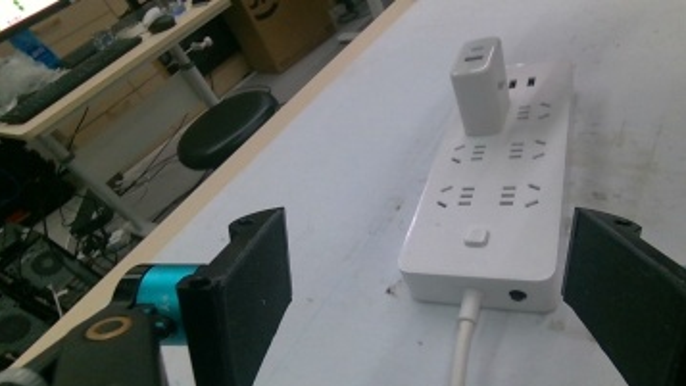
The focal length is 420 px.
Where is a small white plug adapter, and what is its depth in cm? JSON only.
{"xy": [479, 68], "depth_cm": 26.3}
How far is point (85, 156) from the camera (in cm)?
154.1
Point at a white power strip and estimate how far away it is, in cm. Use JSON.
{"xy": [481, 244], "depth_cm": 22.9}
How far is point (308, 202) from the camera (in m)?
0.362
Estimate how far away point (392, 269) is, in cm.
27.9
